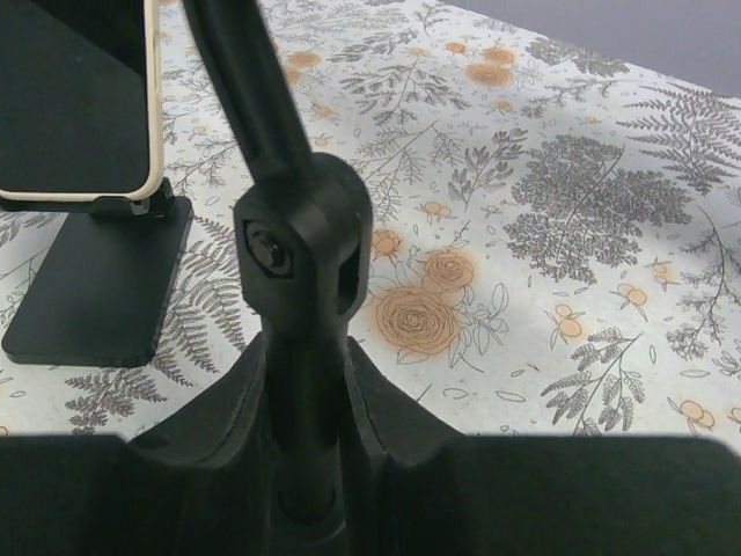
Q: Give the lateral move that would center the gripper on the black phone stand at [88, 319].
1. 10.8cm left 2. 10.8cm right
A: 1
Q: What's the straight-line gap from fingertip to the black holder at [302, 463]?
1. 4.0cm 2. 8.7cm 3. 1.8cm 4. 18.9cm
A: 1
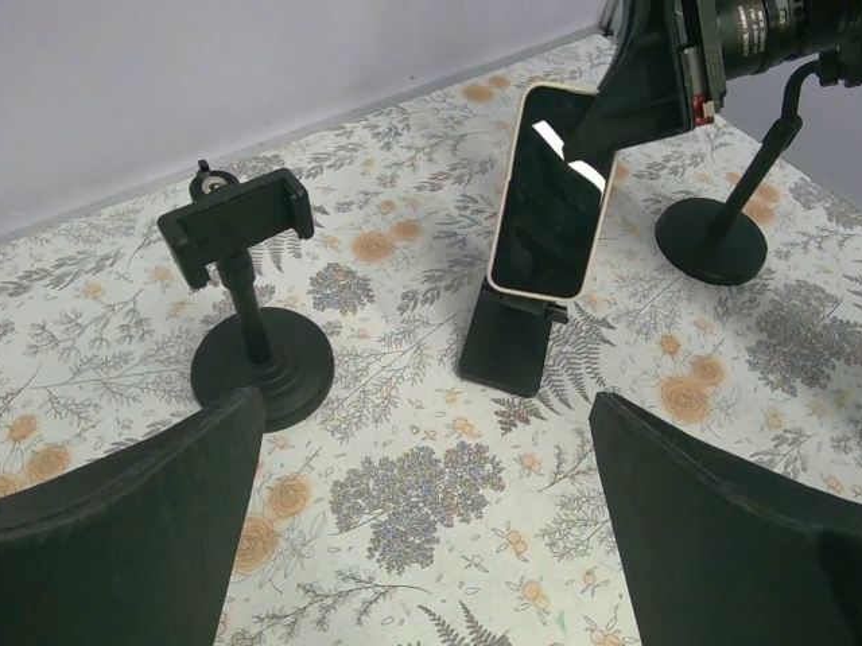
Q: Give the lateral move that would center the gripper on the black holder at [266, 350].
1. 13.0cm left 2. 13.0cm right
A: 1
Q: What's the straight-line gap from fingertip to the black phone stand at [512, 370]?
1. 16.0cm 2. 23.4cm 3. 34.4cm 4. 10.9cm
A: 3
